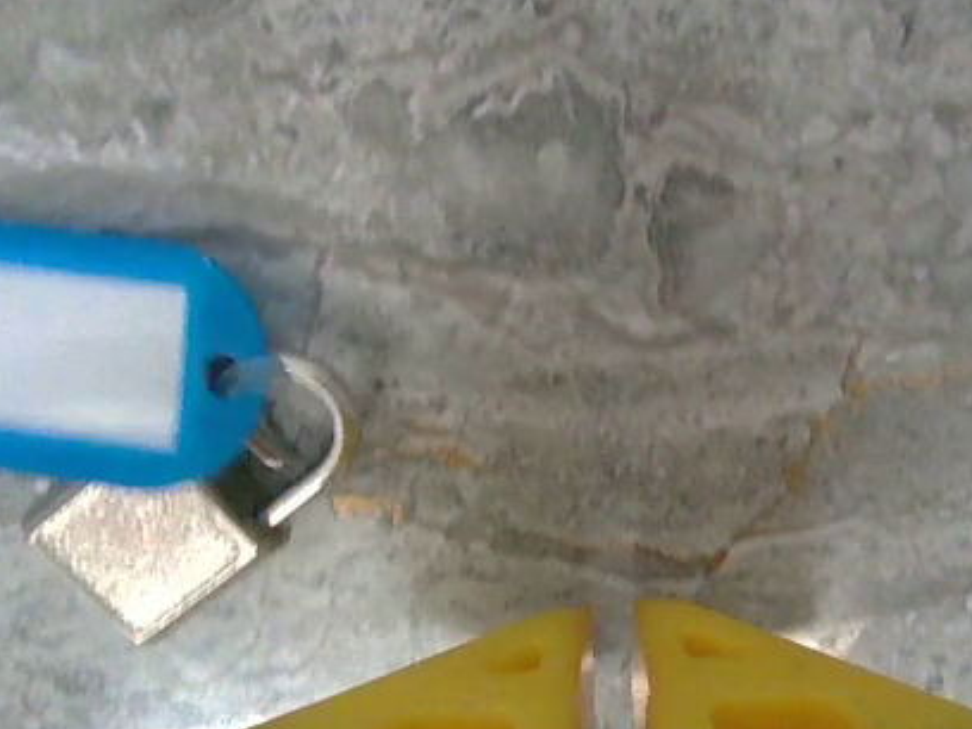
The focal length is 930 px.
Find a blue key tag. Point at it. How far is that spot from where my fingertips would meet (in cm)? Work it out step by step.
Where the fingertips would meet: pixel (614, 648), depth ≈ 9.3 cm
Blue key tag: pixel (25, 349), depth ≈ 8.5 cm
Forward = object depth - fingertip depth = 8.5 - 9.3 = -0.8 cm
Right of the fingertips ≈ -5.5 cm
Down from the fingertips ≈ -3.1 cm
Distance = √(forward² + right² + down²) = √((-0.8)² + (-5.5)² + (-3.1)²) = 6.4 cm
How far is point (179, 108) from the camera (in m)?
0.082
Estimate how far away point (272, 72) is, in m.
0.081
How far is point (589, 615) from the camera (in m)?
0.088
